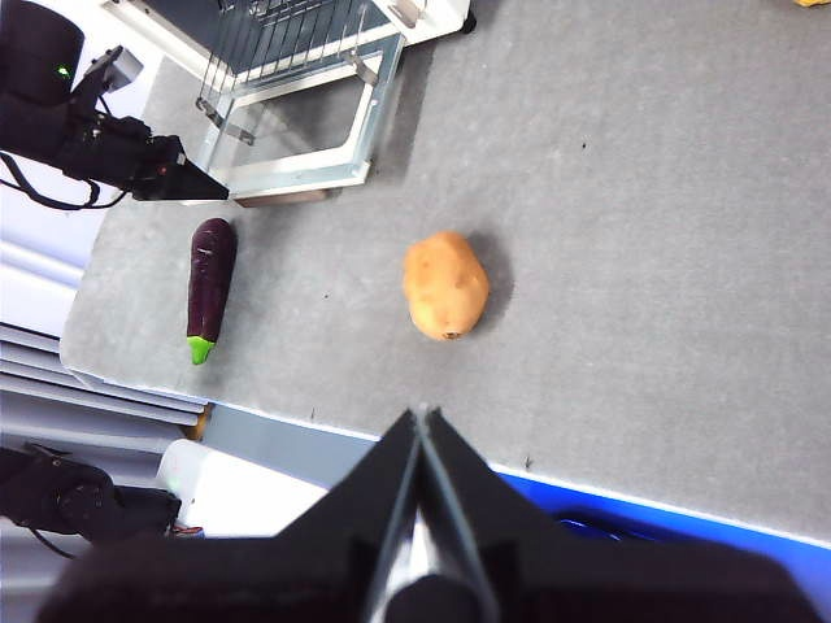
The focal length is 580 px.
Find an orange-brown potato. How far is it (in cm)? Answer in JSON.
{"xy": [446, 279], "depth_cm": 43.3}
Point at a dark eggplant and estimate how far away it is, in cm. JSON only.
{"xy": [212, 245], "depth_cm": 66.0}
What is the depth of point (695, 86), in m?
0.427
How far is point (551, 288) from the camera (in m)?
0.445
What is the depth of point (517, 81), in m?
0.524
